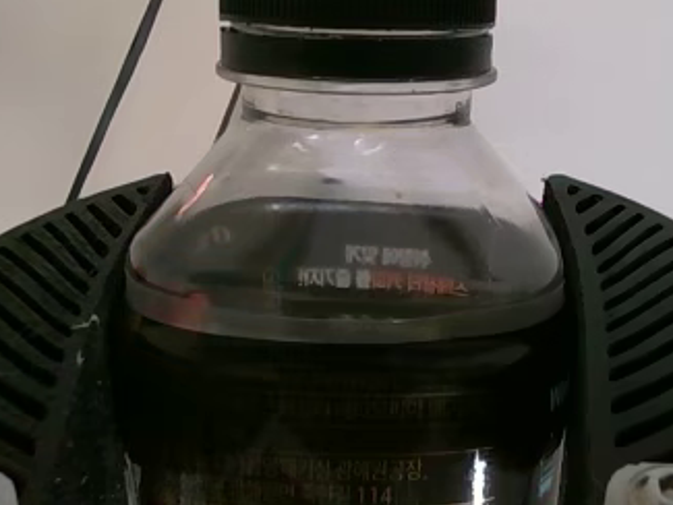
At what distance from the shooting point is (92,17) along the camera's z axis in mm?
555

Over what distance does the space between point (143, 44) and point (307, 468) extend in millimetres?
608

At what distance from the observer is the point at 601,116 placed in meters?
0.836

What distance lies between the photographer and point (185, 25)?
71.3cm

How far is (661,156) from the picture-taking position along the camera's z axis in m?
0.871

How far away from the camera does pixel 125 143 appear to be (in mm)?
686

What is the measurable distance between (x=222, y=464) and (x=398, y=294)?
27 millimetres

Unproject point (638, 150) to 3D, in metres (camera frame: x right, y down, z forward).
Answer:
(0.337, -0.113, 0.871)

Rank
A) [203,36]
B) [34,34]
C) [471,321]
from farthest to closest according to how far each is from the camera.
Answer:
[203,36] → [34,34] → [471,321]

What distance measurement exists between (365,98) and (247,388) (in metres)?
0.037

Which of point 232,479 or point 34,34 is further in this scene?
point 34,34

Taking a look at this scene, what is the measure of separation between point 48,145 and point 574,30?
0.469 m

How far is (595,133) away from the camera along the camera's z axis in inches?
33.99

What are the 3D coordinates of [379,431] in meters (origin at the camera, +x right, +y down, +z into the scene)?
(0.005, 0.019, 0.090)

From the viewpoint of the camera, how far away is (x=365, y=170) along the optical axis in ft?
0.328

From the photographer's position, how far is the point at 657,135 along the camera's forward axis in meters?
0.837

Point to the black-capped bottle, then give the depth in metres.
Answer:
(344, 493), 0.092 metres

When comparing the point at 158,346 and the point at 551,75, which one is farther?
the point at 551,75
